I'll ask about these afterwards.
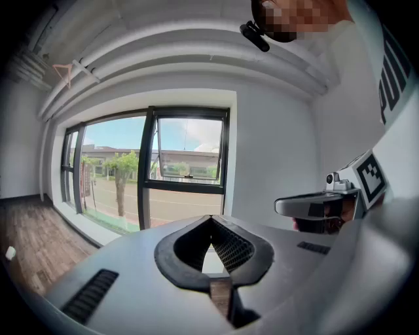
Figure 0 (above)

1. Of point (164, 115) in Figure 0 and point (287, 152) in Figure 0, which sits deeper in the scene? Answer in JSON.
{"result": "point (164, 115) in Figure 0"}
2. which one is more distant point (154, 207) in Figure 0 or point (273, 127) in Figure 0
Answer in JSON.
{"result": "point (154, 207) in Figure 0"}
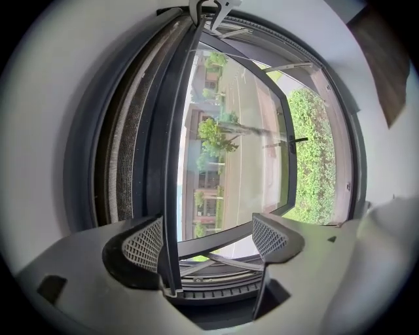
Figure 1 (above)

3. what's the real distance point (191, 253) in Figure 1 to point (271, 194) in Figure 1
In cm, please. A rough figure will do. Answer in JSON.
{"result_cm": 42}
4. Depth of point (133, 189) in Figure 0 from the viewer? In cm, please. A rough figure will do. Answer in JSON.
{"result_cm": 105}
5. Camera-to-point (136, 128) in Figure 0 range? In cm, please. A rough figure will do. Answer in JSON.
{"result_cm": 104}
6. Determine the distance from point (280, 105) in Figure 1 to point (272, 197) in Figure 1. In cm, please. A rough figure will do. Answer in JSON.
{"result_cm": 64}
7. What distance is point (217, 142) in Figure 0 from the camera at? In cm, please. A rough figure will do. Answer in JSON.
{"result_cm": 119}
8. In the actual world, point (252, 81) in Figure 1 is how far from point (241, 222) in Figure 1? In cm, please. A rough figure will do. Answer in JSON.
{"result_cm": 68}
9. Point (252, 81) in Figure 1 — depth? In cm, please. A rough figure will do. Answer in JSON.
{"result_cm": 41}
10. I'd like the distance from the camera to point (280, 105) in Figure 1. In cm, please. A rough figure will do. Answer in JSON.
{"result_cm": 55}
